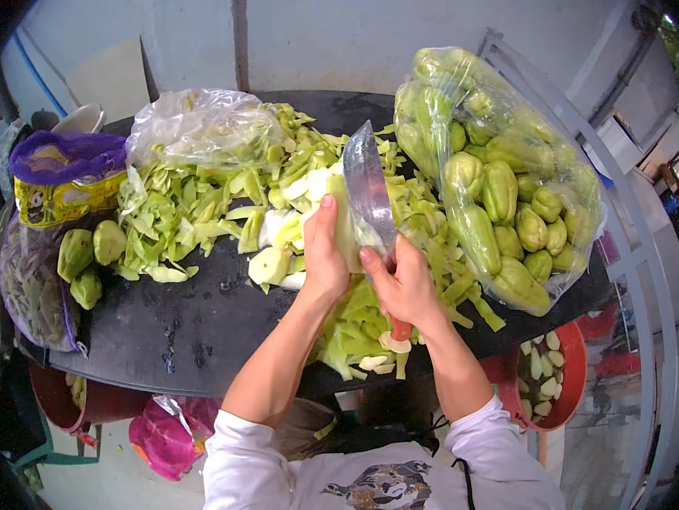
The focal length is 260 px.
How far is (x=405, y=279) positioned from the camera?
0.943ft

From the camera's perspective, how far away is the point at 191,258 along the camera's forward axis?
0.403 m

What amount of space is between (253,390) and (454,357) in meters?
0.256

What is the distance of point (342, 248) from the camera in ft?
0.913

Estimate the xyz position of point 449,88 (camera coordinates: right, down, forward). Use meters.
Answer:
(0.203, -0.311, 0.382)

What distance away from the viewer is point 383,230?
0.296 metres

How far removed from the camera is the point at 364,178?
272mm

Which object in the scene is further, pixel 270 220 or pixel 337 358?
pixel 270 220

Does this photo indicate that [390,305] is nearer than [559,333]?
Yes

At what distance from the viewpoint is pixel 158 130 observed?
0.359 m

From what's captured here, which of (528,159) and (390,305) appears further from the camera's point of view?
(528,159)

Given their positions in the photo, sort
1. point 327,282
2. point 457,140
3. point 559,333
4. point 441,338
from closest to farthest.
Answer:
point 327,282 → point 441,338 → point 457,140 → point 559,333

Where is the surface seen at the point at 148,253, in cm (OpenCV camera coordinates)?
(-33.6, -0.2, 36.8)

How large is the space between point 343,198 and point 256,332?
0.791 feet

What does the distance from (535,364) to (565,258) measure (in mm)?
520

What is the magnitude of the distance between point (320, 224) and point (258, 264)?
0.177m

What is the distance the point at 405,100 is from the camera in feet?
1.463

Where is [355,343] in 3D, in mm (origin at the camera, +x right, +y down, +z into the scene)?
(22, 125, 354)

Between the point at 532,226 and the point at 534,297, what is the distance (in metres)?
0.139

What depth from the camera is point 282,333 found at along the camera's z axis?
27.9 centimetres

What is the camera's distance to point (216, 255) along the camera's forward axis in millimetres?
412

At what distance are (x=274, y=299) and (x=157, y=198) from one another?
283 mm

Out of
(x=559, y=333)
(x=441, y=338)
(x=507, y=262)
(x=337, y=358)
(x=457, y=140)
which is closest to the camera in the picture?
(x=441, y=338)
